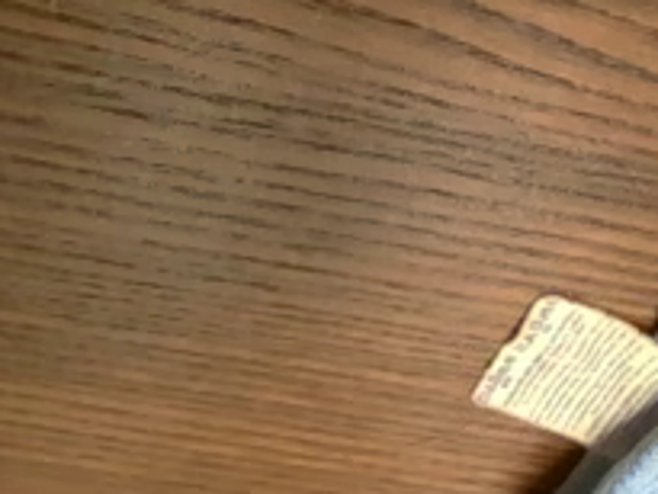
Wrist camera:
pixel x=332, y=258 depth (from camera) (m)	0.15
pixel x=329, y=434 vs pixel x=370, y=8 nearer camera	pixel x=370, y=8
sensor-to-pixel x=14, y=441 distance (m)	0.18
